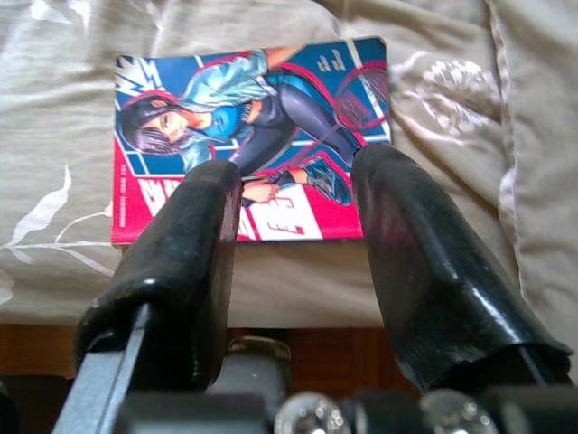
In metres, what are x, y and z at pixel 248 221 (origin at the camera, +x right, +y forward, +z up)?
(-0.026, 0.259, -0.006)

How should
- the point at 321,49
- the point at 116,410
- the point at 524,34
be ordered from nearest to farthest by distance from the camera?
the point at 116,410 < the point at 524,34 < the point at 321,49

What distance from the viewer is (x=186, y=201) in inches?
2.67

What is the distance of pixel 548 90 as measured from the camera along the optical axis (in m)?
0.206

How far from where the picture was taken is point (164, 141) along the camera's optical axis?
0.272 m

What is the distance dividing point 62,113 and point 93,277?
0.135 meters

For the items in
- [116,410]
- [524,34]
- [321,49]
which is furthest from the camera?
[321,49]

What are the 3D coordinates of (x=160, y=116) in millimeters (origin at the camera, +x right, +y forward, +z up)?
(-97, 276, 76)

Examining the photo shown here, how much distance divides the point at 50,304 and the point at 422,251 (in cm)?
32.8

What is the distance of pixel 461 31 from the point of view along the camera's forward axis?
0.266m

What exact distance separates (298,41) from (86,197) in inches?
8.19

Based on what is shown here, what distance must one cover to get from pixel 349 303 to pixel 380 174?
208 millimetres

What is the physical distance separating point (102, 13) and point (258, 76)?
14.6 centimetres

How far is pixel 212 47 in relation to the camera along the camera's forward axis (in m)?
0.287

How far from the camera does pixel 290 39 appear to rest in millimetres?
282

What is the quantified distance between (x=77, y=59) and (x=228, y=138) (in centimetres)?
14.8

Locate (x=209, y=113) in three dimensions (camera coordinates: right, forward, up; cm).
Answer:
(-5.8, 27.4, 7.7)

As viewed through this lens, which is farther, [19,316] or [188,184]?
[19,316]

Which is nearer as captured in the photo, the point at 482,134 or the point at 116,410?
the point at 116,410

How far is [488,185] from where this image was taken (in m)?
0.245

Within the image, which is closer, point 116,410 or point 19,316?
point 116,410

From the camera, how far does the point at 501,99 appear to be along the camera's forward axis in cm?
24.2

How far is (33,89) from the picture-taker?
0.960ft
